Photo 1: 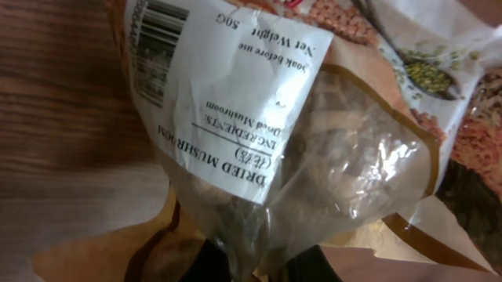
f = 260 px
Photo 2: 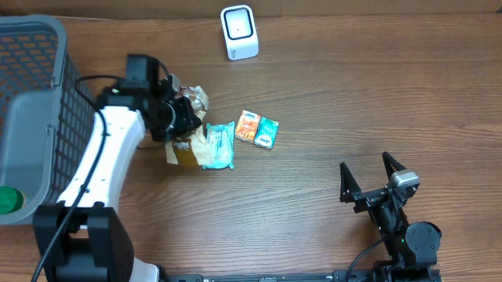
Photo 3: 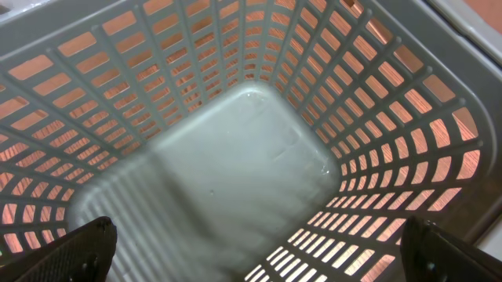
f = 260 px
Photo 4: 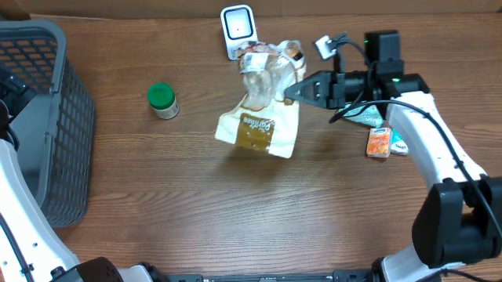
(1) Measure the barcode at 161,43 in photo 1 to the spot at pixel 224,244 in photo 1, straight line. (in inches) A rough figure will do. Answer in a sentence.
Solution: That's roughly 2 in.
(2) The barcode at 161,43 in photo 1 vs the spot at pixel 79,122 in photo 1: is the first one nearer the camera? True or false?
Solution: true
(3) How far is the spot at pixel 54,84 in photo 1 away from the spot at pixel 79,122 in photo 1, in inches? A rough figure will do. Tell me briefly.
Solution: Straight line: 1 in.
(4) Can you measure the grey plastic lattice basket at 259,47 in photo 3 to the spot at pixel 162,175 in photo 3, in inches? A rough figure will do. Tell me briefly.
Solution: 9 in
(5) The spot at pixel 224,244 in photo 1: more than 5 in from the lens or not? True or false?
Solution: false
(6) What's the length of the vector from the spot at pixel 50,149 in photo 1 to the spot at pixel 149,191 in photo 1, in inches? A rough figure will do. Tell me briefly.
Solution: Around 3 in.
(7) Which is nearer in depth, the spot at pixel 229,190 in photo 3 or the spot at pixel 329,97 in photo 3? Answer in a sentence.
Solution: The spot at pixel 329,97 in photo 3 is closer to the camera.
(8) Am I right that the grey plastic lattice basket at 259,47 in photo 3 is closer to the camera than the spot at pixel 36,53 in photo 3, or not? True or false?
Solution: false
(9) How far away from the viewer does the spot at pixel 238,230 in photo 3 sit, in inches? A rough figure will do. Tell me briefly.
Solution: Estimated at 14 in.
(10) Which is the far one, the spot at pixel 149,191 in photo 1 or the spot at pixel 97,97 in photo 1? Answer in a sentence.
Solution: The spot at pixel 149,191 in photo 1 is the farther one.
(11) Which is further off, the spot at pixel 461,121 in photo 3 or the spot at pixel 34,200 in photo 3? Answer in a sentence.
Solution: The spot at pixel 34,200 in photo 3 is the more distant one.
